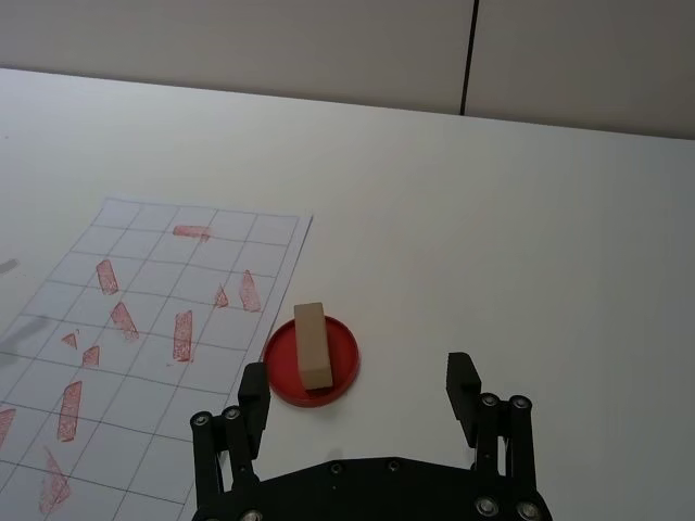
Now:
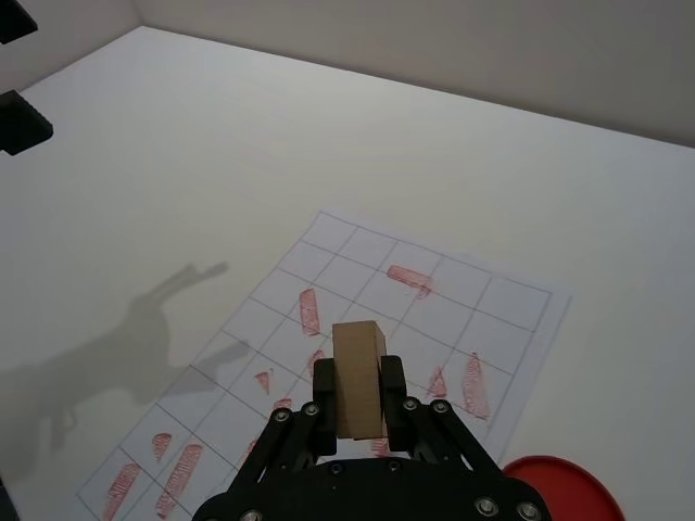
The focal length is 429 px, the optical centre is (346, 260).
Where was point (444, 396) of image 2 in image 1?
[227, 305]
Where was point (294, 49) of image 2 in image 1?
[62, 66]
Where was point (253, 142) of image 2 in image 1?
[30, 153]
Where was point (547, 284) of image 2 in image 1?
[295, 212]
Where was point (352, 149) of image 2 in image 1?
[131, 144]
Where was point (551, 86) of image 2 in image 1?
[283, 73]
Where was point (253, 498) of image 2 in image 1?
on the gripper
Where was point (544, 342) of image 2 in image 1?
[296, 250]
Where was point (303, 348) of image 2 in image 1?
[105, 306]
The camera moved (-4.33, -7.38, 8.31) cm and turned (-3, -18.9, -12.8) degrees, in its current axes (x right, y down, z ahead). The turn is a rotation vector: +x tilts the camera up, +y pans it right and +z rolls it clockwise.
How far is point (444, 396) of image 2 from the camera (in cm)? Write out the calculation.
In image 1: (227, 305)
Lens distortion: small
Without the rotation = (227, 305) rotated by (3, 18.9, 12.8) degrees = (366, 270)
Shift in y = 270 - 396 = -126 px
Pixels from centre = 270 - 260 = 10 px
Depth = (focal length * move down - pixels from centre * move ahead) / shift = (429 * (-7.38) - 10 * 8.31) / (-126) = (-3166.02 - 83.1) / (-126) = -3249.12 / (-126) = 25.8 cm
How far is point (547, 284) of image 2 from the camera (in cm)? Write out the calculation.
In image 1: (295, 212)
Lens distortion: small
Without the rotation = (295, 212) rotated by (3, 18.9, 12.8) degrees = (452, 194)
Shift in x = 452 - 547 = -95 px
Pixels from centre = 452 - 346 = 106 px
Depth = (focal length * move right - pixels from centre * move ahead) / shift = (429 * (-4.33) - 106 * 8.31) / (-95) = (-1857.57 - 880.86) / (-95) = -2738.43 / (-95) = 28.8 cm
